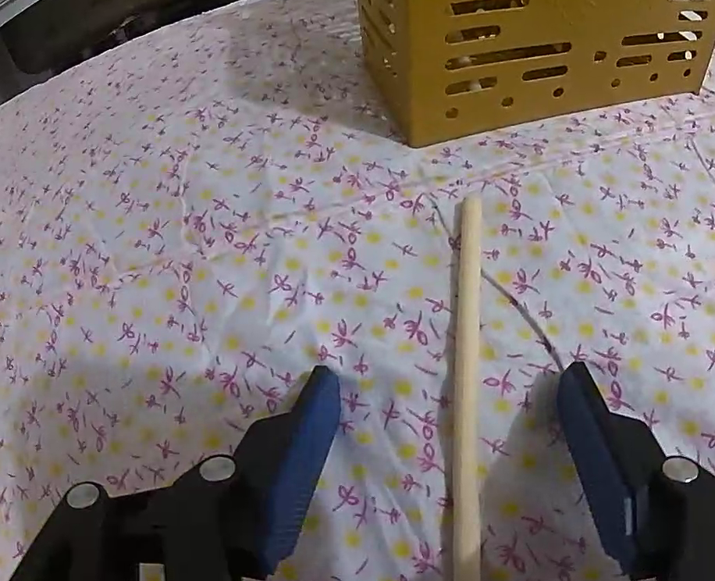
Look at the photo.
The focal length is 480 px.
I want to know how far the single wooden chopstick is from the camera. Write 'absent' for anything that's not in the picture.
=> 4.3 in
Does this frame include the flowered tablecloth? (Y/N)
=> Y
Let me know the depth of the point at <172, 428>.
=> 4.8 in
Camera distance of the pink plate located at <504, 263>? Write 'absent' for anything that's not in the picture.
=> absent
